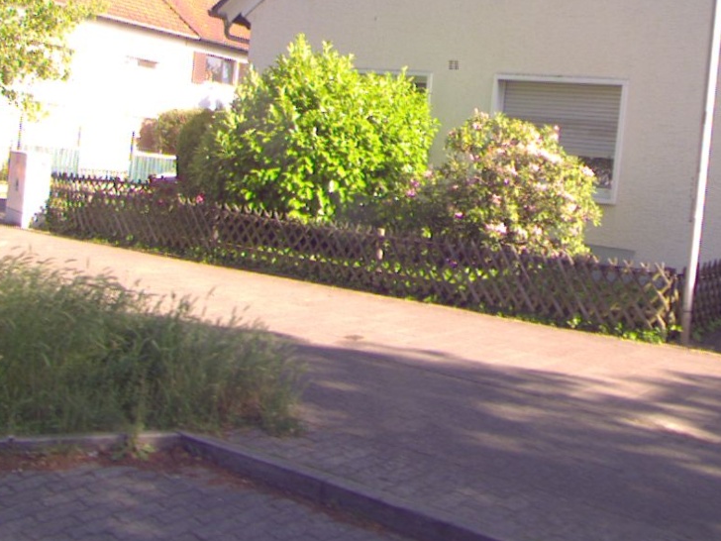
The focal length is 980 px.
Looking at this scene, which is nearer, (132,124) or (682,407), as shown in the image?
(682,407)

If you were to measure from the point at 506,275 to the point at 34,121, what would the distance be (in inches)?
904

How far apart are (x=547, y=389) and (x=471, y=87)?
23.9 feet

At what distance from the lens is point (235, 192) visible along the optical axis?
39.6 ft

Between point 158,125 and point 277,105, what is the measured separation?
25731mm

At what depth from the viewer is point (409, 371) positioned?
6.89 metres

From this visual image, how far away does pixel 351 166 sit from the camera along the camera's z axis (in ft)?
38.4

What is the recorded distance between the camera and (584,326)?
29.8 feet

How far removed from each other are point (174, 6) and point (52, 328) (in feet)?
118

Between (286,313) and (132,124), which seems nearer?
(286,313)

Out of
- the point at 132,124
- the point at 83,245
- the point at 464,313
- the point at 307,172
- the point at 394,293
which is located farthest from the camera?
the point at 132,124

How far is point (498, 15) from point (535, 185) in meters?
3.49

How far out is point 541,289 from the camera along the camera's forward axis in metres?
9.86

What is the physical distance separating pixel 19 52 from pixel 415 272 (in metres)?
18.1

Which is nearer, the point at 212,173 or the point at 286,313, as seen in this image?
the point at 286,313

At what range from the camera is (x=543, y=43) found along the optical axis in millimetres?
12473

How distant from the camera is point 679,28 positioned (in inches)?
447

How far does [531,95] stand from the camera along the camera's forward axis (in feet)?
41.8

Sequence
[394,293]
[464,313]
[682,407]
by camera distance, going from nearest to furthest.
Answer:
[682,407] → [464,313] → [394,293]

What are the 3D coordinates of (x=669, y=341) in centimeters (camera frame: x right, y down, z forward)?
(281, 62, 868)

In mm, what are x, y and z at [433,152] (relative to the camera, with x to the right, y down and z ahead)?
(1029, -1591, 13588)

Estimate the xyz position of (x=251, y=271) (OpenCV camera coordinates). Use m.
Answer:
(-1.25, 0.00, 11.70)

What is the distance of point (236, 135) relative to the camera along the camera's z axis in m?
12.1
